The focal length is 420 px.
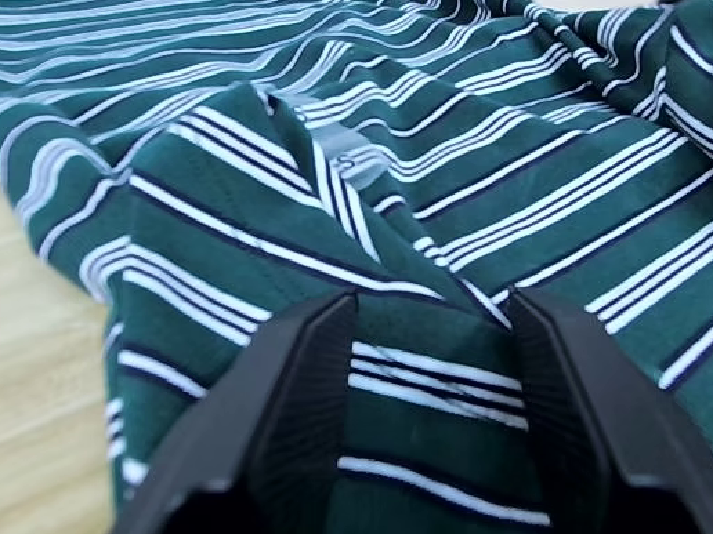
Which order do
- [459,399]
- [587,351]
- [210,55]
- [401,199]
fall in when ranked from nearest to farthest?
1. [587,351]
2. [459,399]
3. [401,199]
4. [210,55]

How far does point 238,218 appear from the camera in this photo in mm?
115

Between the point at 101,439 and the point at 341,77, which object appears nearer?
the point at 101,439

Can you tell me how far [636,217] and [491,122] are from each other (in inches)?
2.30

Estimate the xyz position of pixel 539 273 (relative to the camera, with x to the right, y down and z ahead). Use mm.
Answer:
(51, 2, 111)

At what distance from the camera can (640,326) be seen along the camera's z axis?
0.103 m

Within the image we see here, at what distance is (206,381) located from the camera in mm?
94

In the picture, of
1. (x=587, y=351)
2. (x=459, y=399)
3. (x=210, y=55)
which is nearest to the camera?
(x=587, y=351)

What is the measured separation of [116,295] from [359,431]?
2.73 inches

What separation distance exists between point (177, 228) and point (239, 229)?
1.5 centimetres

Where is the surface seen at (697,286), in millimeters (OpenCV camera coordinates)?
(94, 5, 108)

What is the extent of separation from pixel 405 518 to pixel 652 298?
87 millimetres

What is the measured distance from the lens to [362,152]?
13.9 cm

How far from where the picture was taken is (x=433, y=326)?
0.097 m

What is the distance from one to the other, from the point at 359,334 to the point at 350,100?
10.1 centimetres

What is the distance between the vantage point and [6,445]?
0.100m

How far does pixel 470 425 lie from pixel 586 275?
0.058m

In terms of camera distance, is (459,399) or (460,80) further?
(460,80)

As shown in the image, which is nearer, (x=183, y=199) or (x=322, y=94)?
(x=183, y=199)

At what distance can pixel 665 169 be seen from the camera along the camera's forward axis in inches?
5.01

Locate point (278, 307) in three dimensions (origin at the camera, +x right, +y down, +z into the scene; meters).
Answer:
(-0.019, 0.010, 0.104)

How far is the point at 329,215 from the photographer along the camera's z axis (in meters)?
0.117

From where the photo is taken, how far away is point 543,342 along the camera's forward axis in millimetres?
70
